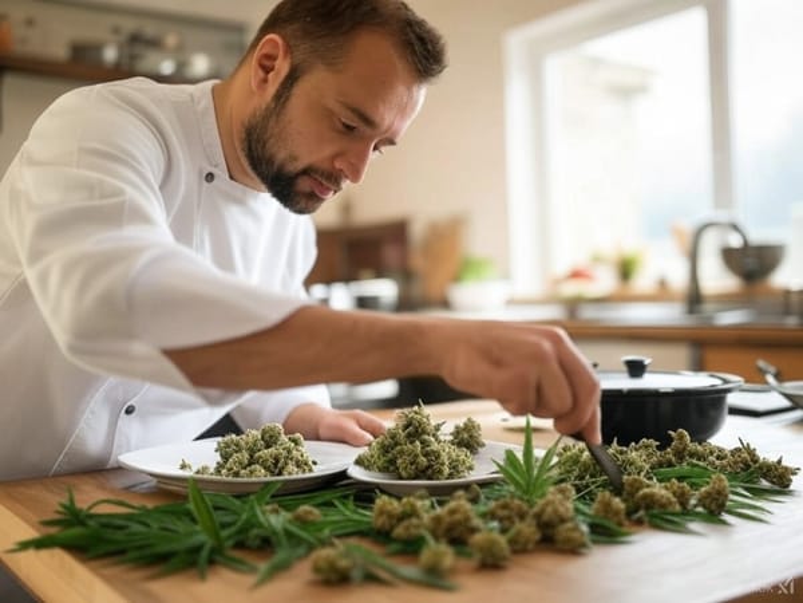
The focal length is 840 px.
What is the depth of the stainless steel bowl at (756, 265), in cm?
317.2
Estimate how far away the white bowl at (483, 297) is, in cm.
436.7
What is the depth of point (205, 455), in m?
1.022
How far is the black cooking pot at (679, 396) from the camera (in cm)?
111.3
